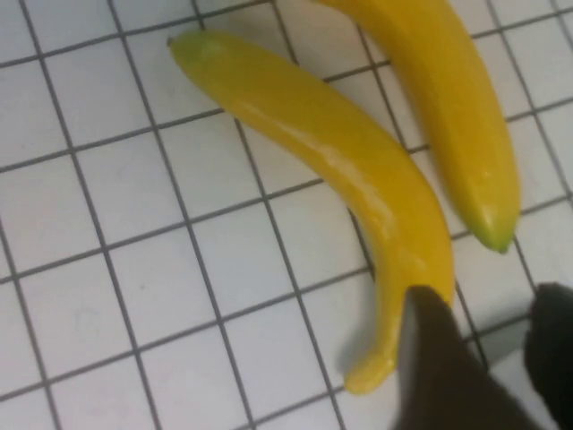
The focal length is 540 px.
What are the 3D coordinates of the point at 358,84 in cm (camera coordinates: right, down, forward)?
(4.0, -7.7, 29.7)

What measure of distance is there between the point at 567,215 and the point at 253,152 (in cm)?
17.6

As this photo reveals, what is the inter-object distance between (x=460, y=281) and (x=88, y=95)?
21.5 cm

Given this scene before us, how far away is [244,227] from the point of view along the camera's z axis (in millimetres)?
281

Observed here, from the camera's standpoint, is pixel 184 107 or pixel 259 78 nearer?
pixel 259 78

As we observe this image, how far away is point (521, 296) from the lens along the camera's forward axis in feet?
0.956

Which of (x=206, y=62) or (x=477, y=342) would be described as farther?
(x=477, y=342)

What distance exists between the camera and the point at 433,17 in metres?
0.264

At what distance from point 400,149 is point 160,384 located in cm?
16.1

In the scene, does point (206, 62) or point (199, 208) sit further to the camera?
point (199, 208)

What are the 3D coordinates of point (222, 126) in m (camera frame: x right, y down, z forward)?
(-0.033, -0.053, 0.287)

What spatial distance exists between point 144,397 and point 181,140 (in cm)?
12.9

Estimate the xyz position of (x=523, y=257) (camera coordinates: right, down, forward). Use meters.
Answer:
(0.128, 0.017, 0.295)

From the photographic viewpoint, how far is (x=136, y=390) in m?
0.263

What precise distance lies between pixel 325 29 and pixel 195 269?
14.8 centimetres

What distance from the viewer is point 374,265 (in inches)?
11.20

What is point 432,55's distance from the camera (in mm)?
265

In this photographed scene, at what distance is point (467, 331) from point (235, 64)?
0.179 m

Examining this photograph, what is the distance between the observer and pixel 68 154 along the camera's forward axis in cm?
27.2

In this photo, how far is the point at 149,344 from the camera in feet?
0.874

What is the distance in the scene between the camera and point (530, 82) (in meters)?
0.311
